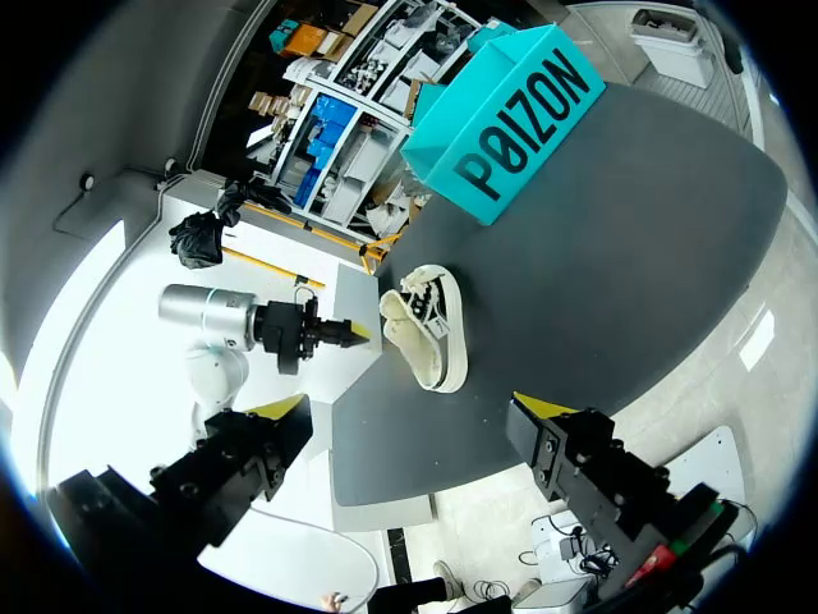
Q: Is the shoe narrow enough to fit in a gripper that opens to 6 centimetres? True or false?
A: false
Q: Hey, the place where the shoe at x=426, y=326 is: how would the shoebox at x=511, y=120 have to move to get there, in the camera's left/right, up/down and forward/back?
A: left: 13.5 centimetres / down: 32.3 centimetres / forward: 9.1 centimetres
